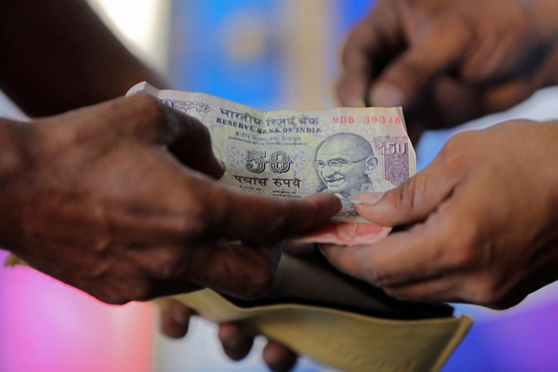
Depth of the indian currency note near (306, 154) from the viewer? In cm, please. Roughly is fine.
34 cm from the camera.

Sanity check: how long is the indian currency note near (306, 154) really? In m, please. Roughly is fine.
It comes to about 0.14 m.

